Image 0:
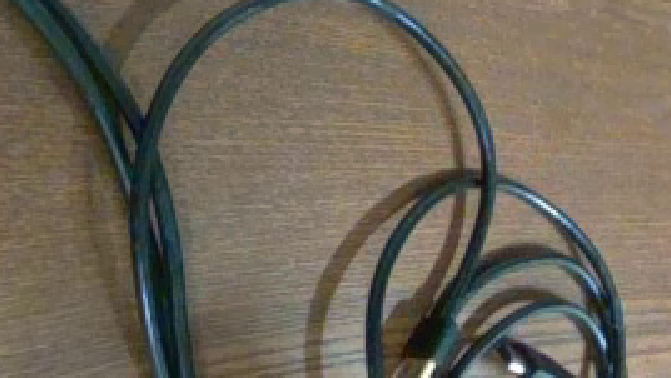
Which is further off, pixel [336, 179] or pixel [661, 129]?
pixel [661, 129]
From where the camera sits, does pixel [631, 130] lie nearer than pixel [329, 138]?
No
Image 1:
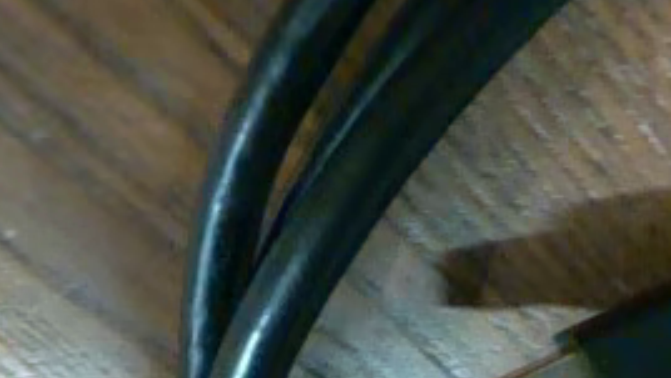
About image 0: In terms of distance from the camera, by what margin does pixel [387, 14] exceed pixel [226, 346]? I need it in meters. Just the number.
0.050
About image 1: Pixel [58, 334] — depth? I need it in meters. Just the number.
0.082
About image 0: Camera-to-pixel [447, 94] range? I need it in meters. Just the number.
0.336
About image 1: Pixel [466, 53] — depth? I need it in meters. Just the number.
0.069
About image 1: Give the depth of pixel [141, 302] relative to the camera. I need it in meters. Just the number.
0.081
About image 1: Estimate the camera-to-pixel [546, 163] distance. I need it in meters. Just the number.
0.081
